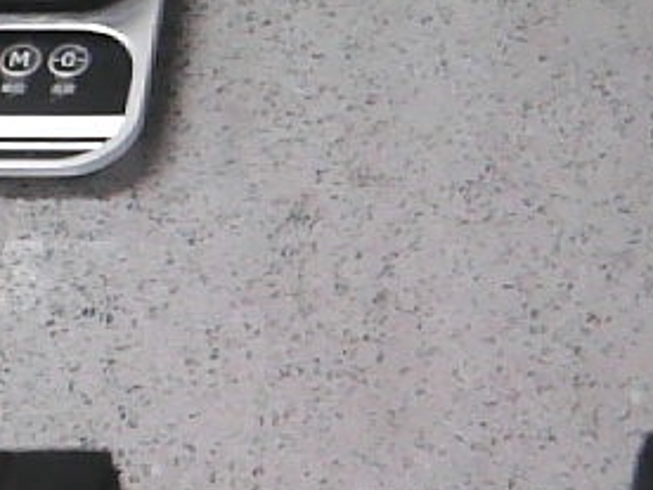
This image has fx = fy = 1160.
From the lens, point 65,129 is about thirty-three centimetres away.
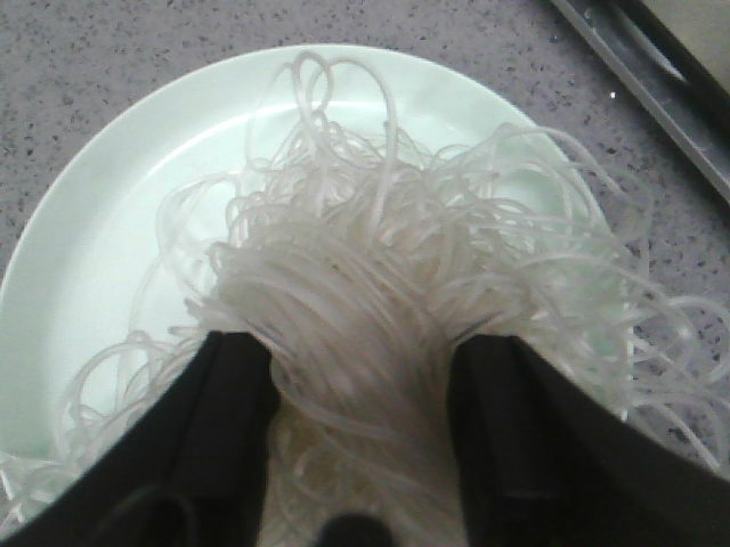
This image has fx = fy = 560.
From the lens, point 272,269 is about thirteen centimetres away.
